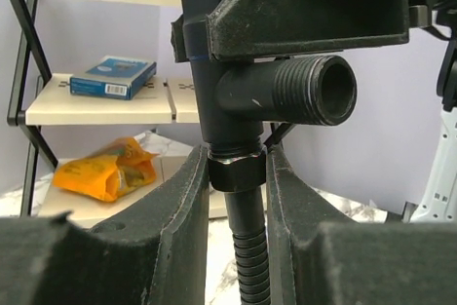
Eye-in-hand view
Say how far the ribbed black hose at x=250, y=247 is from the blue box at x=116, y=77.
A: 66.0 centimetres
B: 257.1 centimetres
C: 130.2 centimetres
A
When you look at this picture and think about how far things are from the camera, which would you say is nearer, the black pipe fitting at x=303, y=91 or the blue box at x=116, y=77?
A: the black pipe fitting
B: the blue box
A
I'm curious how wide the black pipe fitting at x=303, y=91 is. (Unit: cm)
1.8 centimetres
